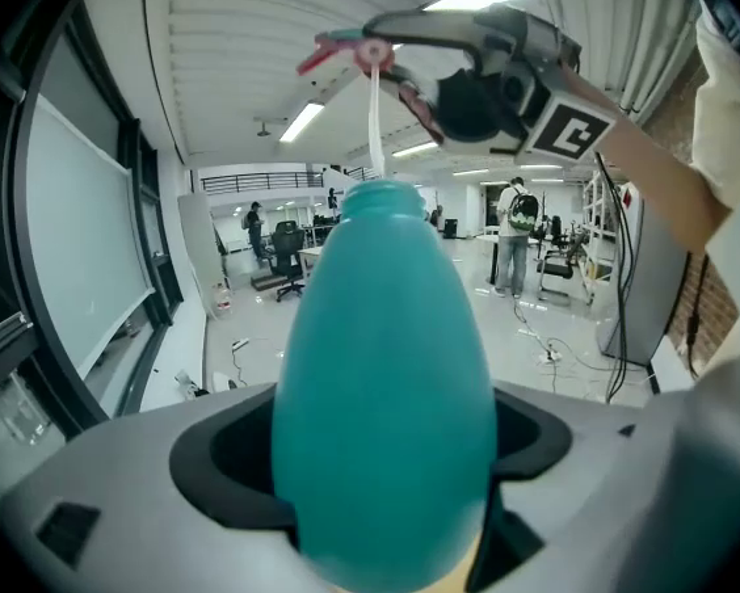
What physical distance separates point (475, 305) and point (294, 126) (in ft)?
11.342

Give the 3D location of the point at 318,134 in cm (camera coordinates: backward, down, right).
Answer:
(-305.8, -308.6, -102.3)

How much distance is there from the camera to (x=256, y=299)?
10.421 ft

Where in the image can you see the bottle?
(382, 398)

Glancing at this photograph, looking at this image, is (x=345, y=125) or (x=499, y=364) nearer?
(x=499, y=364)

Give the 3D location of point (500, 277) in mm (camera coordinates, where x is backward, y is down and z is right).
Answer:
(-2599, -268, 1939)

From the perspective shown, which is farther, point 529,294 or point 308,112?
point 529,294

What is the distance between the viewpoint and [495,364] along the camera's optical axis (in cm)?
148.0

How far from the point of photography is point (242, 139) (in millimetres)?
2569

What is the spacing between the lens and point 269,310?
2773 mm

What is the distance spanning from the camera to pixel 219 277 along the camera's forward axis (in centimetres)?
252.8

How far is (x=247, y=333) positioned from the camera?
7.231ft

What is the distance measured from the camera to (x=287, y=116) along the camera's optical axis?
2248 mm

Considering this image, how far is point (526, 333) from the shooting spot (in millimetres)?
1759

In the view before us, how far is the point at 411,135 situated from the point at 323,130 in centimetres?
169.8

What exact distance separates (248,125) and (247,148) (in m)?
0.923

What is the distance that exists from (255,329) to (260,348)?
45.9cm
